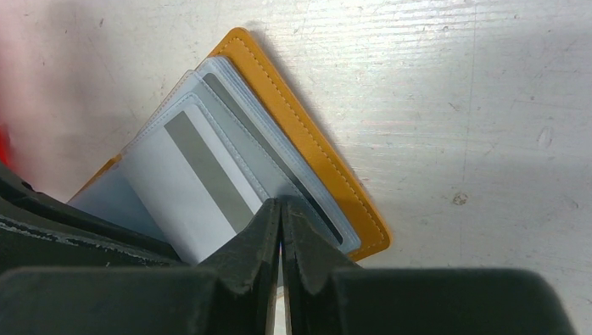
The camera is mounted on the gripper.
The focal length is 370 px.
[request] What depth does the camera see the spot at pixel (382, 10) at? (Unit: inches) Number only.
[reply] 4.9
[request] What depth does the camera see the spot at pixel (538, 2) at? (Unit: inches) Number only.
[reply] 4.3
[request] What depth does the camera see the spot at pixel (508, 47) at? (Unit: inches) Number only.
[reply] 4.5
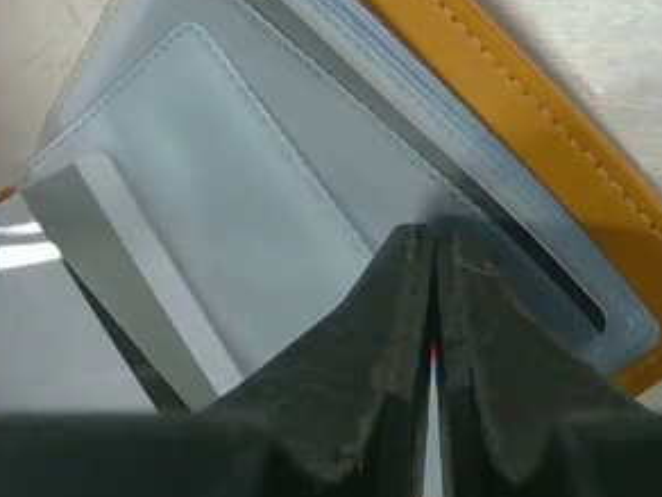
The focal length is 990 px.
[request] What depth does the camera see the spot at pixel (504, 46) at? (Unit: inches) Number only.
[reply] 5.4
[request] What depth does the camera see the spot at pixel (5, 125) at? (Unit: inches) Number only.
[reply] 8.2
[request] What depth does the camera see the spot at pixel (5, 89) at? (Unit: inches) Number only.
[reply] 8.1
